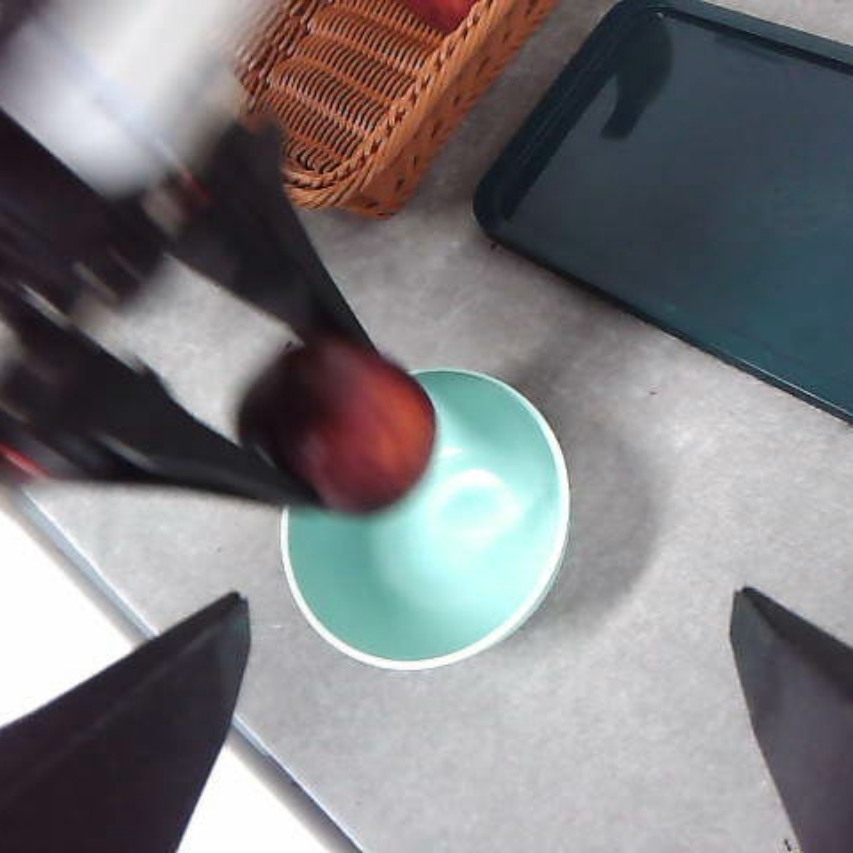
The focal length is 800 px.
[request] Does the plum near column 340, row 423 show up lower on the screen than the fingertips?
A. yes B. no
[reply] B. no
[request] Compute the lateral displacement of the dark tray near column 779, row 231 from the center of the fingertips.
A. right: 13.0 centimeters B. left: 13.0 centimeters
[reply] A. right: 13.0 centimeters
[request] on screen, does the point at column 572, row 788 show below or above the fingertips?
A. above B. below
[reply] B. below
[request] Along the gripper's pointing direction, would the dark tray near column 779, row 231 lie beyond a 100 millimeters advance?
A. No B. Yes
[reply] B. Yes
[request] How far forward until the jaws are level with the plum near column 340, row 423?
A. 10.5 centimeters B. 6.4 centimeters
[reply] A. 10.5 centimeters
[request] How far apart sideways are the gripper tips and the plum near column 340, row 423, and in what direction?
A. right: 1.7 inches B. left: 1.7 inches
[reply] B. left: 1.7 inches
